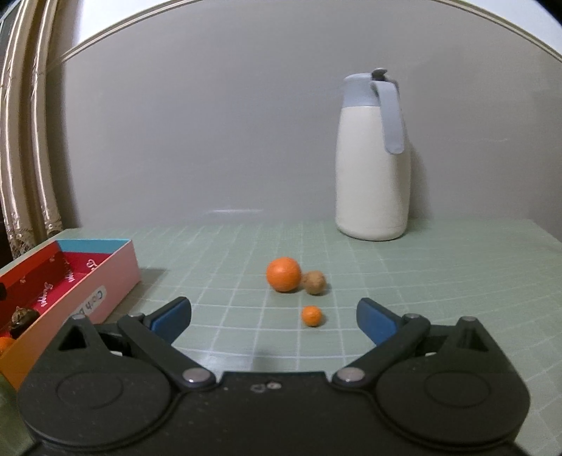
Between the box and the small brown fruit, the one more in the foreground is the small brown fruit.
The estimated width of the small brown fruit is 25 mm.
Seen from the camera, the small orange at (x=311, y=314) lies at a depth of 231 mm.
